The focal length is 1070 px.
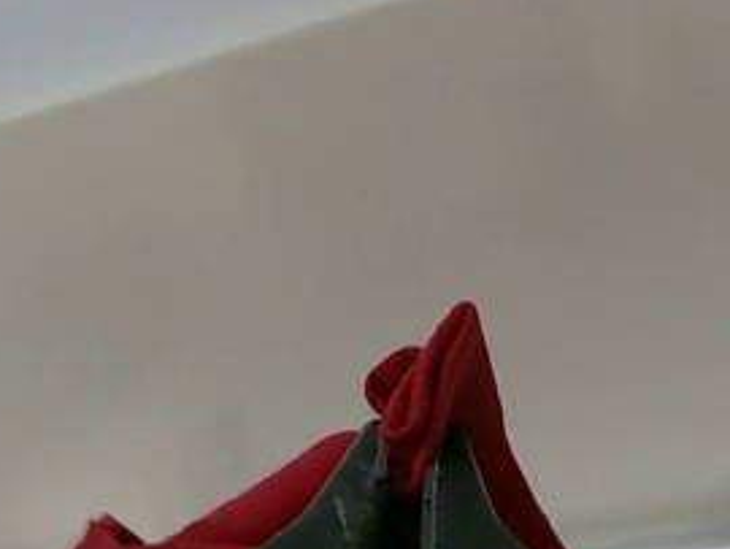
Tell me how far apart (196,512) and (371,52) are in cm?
52.0

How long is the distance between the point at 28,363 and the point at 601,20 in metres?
0.574

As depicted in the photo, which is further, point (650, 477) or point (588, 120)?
point (650, 477)

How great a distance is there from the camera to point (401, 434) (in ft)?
0.439

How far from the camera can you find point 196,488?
1.016 meters

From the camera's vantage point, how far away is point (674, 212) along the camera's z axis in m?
0.751

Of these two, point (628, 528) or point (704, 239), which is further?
point (628, 528)

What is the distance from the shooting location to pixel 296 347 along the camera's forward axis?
2.912 ft

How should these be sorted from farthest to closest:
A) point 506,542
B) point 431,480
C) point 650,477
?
1. point 650,477
2. point 431,480
3. point 506,542

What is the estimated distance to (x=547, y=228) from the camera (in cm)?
77.7

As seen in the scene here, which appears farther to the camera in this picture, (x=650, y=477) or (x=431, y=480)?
(x=650, y=477)

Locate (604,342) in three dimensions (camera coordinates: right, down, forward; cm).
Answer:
(19.1, 5.4, 83.1)

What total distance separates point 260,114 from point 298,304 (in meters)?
0.167

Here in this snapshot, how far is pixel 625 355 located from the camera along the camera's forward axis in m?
0.835

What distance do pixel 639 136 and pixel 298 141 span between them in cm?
24.1

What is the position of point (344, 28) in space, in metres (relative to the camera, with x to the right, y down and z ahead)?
(-0.012, -0.163, 0.715)

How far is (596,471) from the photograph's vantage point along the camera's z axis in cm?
91.7

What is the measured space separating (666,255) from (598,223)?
58 mm

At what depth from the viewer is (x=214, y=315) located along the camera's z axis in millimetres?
881

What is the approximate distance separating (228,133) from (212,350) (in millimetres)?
211

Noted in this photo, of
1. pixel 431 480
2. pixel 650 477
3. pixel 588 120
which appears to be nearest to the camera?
pixel 431 480

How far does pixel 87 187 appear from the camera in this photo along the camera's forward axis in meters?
0.828

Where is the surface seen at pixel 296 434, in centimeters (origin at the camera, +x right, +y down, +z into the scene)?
(-6.0, 14.2, 95.0)
